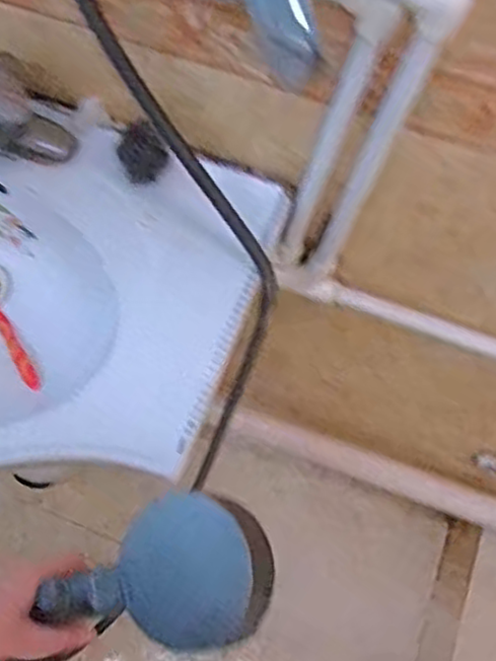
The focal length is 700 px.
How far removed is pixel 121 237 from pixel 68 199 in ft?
0.237

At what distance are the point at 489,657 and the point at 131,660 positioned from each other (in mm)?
581

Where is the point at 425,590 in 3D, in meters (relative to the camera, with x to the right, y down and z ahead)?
(0.307, 0.467, 1.321)

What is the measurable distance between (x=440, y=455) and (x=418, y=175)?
62.1 cm

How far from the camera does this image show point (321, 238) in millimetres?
780

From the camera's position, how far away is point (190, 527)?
1.286 feet

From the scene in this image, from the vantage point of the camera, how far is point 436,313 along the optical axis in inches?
32.71

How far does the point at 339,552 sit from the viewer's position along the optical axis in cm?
133.3

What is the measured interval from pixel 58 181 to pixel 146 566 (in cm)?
46.4

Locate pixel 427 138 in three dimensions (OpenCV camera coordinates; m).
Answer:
(0.152, -0.168, 0.652)

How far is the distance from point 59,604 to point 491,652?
3.219ft

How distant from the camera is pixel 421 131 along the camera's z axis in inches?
25.51

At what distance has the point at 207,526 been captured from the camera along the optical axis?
388 mm

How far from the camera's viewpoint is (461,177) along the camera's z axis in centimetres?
68.1

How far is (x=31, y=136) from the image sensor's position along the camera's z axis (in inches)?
26.87

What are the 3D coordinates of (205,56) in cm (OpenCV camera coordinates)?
(-4.0, -23.9, 62.0)

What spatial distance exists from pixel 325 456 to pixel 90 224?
81.6cm

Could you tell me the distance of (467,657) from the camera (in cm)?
119.6
